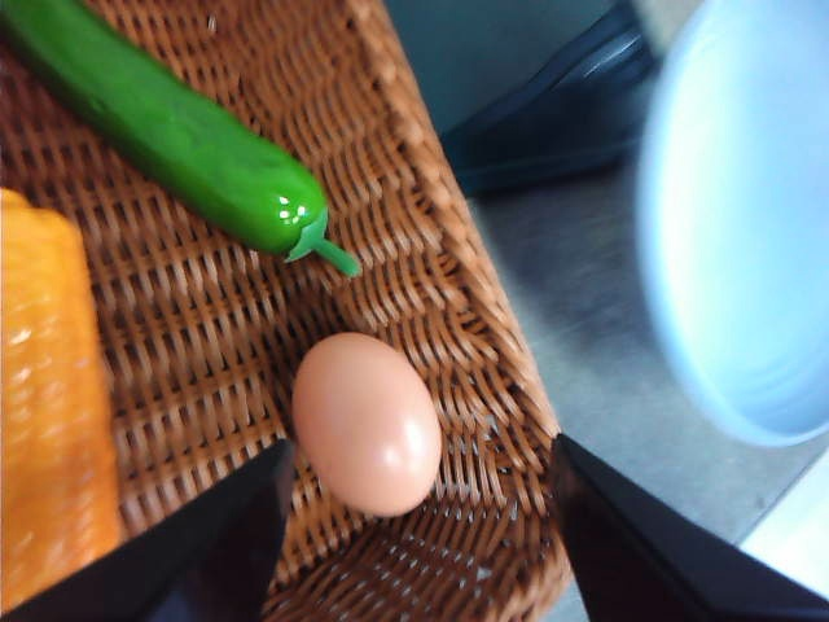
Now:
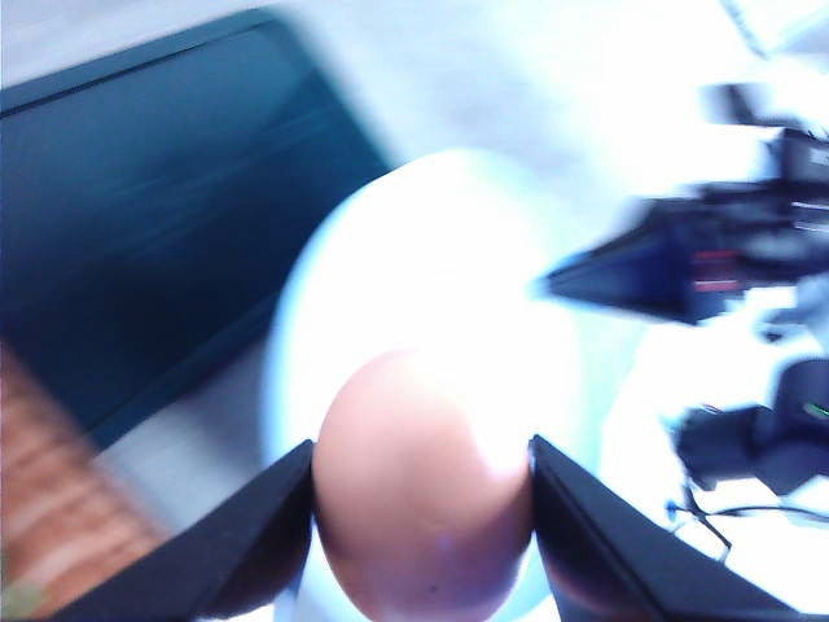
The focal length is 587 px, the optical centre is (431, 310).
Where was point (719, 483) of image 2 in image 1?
out of view
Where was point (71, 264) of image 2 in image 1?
[424, 44]
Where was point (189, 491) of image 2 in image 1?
hidden
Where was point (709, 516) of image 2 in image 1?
out of view
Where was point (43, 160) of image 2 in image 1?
out of view
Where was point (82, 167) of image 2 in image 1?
out of view
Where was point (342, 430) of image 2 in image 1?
moved
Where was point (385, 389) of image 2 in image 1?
moved
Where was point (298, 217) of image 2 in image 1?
[600, 103]
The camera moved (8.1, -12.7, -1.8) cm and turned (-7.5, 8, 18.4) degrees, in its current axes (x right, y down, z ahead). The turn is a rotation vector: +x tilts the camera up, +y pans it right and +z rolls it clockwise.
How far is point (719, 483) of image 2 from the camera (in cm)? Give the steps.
Same point in image 1: out of view, so can't triangulate
Depth ≈ 46.9 cm
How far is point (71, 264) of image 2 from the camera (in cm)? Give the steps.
Same point in image 1: (424, 44)
Lens distortion: small
Corrected for the turn = (424, 44) rotated by (7.5, -8, -18.4) degrees = (234, -30)
Parallax in y = -30 - 264 = -294 px
Pixels from centre = -30 - 310 = -340 px
Depth = (focal length * move down - pixels from centre * move ahead) / parallax = (587 * (-12.7) - (-340) * (-1.8)) / (-294) = (-7454.9 - 612) / (-294) = -8066.9 / (-294) = 27.4 cm
